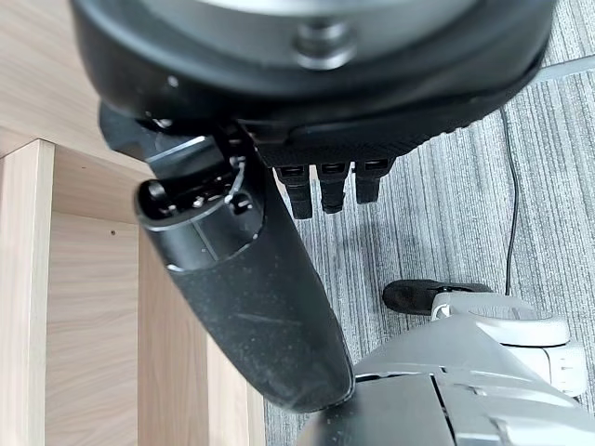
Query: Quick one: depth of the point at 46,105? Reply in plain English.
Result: I'd estimate 0.275 m.
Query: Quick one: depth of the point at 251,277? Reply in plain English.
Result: I'd estimate 0.067 m.
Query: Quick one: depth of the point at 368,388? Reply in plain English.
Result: I'd estimate 0.128 m.
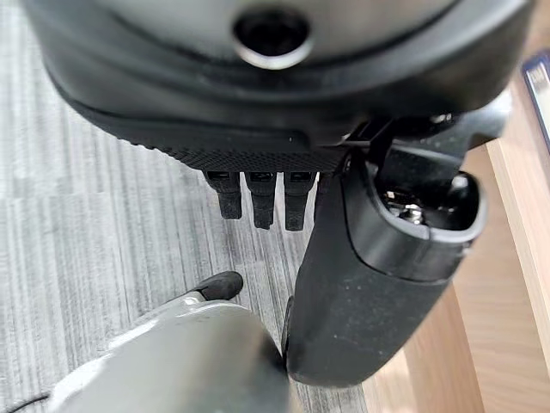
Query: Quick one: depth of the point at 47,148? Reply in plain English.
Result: I'd estimate 0.547 m.
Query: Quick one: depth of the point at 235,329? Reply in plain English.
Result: I'd estimate 0.108 m.
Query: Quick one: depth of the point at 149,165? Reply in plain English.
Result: I'd estimate 0.605 m.
